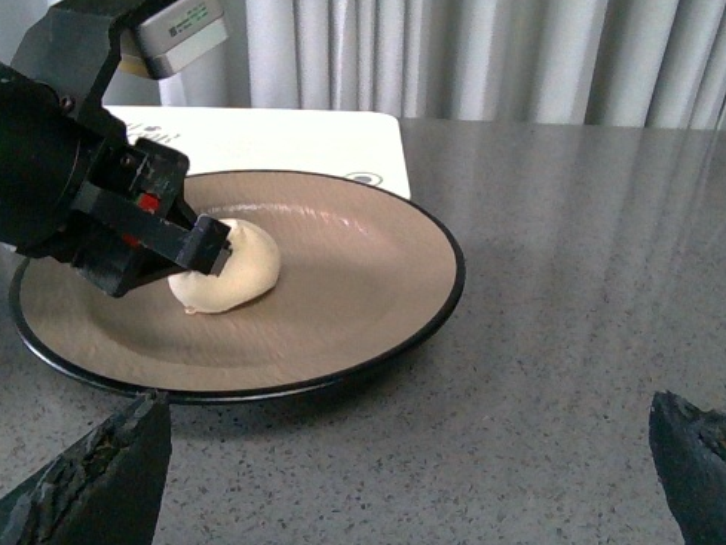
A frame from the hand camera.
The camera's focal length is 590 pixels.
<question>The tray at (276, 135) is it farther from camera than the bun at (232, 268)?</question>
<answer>Yes.</answer>
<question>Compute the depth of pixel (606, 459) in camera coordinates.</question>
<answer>25.2 centimeters.</answer>
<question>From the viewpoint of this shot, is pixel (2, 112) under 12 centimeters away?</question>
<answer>No.</answer>
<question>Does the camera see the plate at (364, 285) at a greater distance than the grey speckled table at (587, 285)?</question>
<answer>No.</answer>
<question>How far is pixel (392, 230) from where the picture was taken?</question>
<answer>34.8 centimeters.</answer>
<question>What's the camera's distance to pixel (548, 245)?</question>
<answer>42.9 centimeters.</answer>
